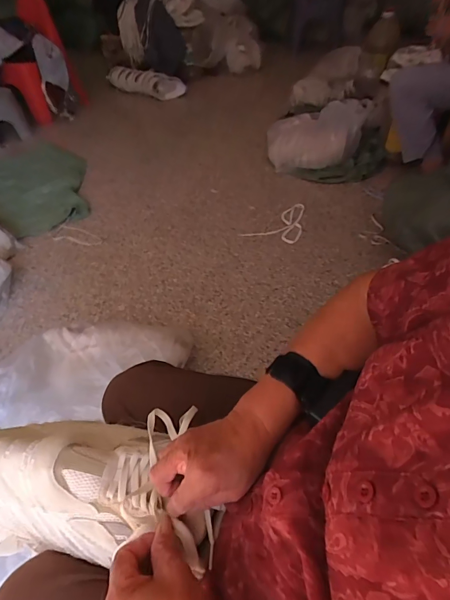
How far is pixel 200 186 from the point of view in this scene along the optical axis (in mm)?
1614

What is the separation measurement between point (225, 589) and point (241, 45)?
8.431ft

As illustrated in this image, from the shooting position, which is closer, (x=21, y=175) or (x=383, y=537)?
(x=383, y=537)

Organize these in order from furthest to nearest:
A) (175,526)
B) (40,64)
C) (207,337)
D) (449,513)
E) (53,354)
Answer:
(40,64) > (207,337) > (53,354) > (175,526) > (449,513)

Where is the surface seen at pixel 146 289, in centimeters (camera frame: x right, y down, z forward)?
(-27.7, -3.7, 125.3)

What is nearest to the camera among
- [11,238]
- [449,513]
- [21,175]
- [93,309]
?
[449,513]

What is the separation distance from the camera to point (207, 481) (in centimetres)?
31.1

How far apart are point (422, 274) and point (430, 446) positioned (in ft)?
0.519

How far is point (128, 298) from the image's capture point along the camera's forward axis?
48.46 inches

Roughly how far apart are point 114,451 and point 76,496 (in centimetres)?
5.3

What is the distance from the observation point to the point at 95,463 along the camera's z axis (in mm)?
368

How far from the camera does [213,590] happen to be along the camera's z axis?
12.86 inches

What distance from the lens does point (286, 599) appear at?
0.853 ft

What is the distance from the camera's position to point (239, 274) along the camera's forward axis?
1.250 metres

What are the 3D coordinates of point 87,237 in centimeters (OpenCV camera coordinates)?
(-57.7, -26.4, 149.5)

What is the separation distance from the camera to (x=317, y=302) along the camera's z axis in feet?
3.746

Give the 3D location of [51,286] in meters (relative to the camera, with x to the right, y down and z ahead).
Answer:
(-0.639, -0.050, 1.307)

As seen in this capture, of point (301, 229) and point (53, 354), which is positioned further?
point (301, 229)

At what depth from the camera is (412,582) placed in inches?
7.21

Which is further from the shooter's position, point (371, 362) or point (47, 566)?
point (47, 566)

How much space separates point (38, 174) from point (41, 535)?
1773mm

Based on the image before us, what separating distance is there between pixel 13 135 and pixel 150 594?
2469mm

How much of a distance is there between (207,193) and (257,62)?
124.4cm
